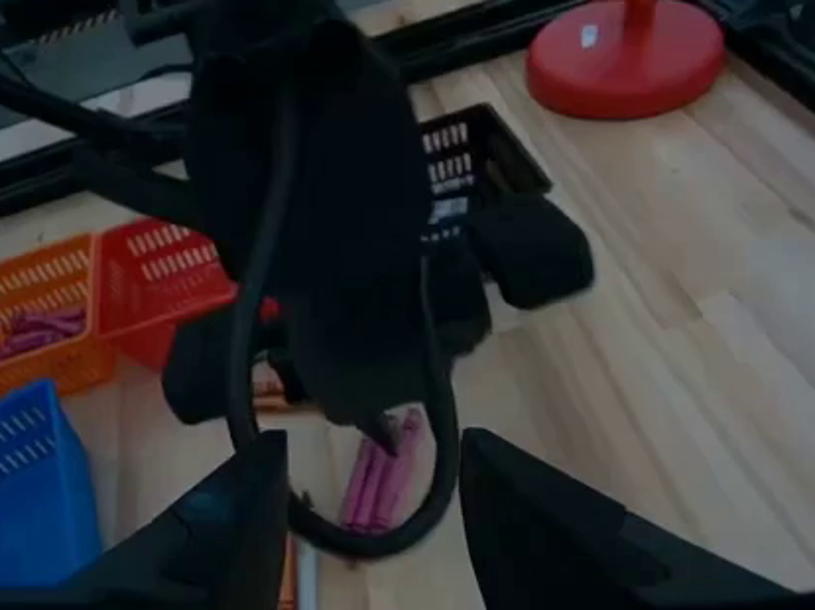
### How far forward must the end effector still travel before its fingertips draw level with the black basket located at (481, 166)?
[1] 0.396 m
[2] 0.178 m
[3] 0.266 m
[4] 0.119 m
1

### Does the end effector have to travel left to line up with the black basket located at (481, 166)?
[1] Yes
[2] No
2

